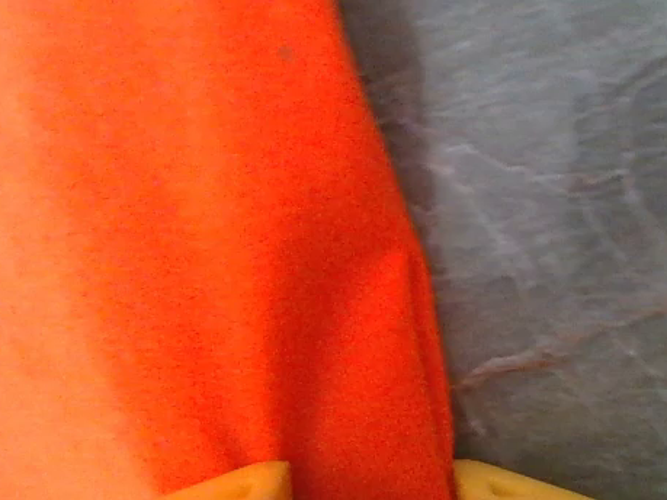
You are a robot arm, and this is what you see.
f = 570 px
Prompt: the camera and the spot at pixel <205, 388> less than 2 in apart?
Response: no

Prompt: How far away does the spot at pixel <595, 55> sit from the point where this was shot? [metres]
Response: 0.071 m

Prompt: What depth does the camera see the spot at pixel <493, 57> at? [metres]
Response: 0.078 m

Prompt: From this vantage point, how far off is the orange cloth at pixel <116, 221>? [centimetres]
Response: 10.6 cm

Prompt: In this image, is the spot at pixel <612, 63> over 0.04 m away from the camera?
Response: yes

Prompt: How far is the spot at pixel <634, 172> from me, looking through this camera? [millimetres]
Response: 71 mm

